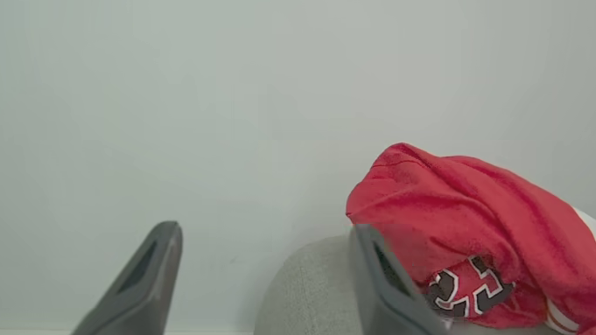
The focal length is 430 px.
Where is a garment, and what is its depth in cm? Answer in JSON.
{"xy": [515, 263], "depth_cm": 30.4}
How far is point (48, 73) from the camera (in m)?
0.53
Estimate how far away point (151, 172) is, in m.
0.60
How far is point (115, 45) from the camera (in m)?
0.52
